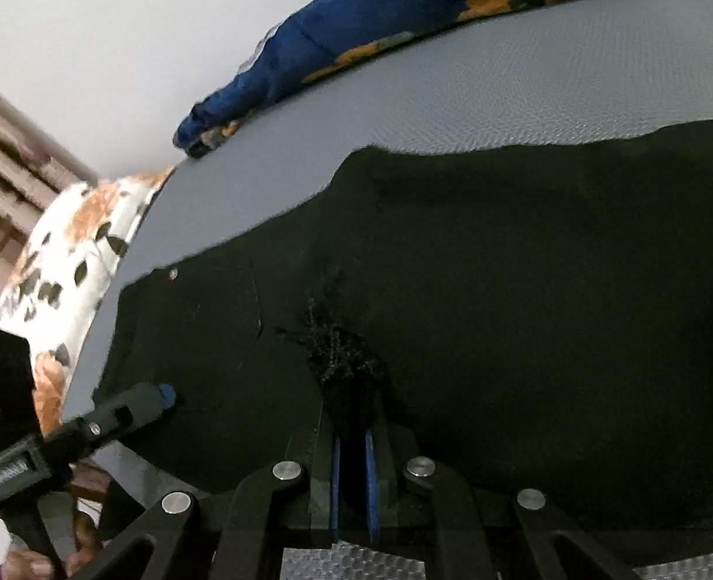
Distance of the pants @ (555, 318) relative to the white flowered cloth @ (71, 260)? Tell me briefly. ~79.0 cm
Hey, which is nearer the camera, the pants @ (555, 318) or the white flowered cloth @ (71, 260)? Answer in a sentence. The pants sit closer.
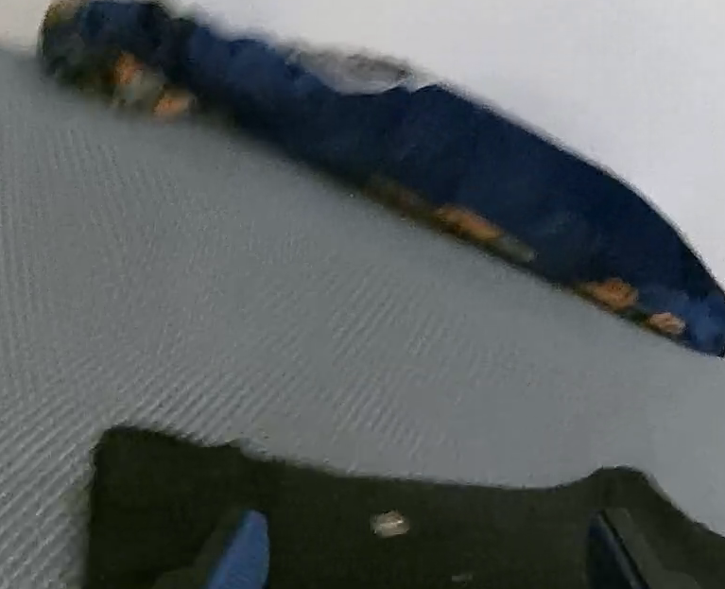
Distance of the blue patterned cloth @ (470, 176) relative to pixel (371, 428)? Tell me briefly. ~27.7 cm
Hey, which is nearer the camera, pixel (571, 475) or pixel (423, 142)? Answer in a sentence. Pixel (571, 475) sits closer.
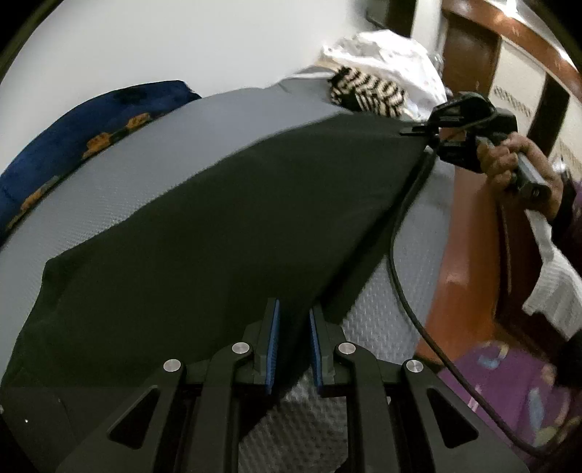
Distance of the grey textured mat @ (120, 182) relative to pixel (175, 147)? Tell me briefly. ~10.0 cm
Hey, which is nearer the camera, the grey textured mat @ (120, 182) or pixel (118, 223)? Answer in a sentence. Pixel (118, 223) sits closer.
